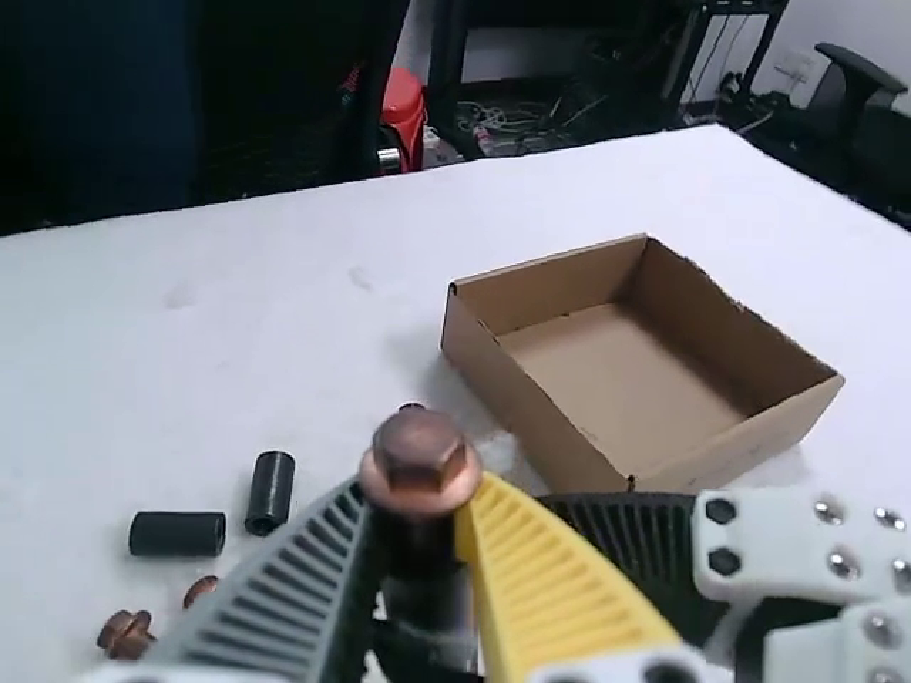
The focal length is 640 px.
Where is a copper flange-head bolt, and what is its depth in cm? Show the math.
Position in the image: (419, 473)
Opposite edges: (373, 442), (475, 490)
Size in the image = √((475 − 373)² + (490 − 442)²) = 113 px
Physical size ≈ 1.9 cm
Depth = focal length × physical size ÷ size in the image = 640 × 1.9 ÷ 113 = 10.8 cm
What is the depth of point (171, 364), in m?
0.35
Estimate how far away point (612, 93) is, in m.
2.62
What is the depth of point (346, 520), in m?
0.10
